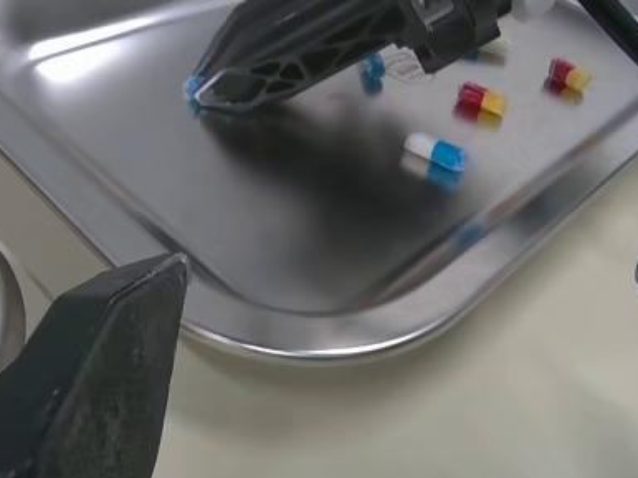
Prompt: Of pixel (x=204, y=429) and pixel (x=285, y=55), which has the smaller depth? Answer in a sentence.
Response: Pixel (x=204, y=429) is closer.

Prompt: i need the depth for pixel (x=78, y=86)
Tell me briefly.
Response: 22.9 cm from the camera.

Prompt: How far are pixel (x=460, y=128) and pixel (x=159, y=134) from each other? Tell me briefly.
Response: About 10.4 cm apart.

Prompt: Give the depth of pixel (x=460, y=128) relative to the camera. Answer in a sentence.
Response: The depth is 23.1 cm.

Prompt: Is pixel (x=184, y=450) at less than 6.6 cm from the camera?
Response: no

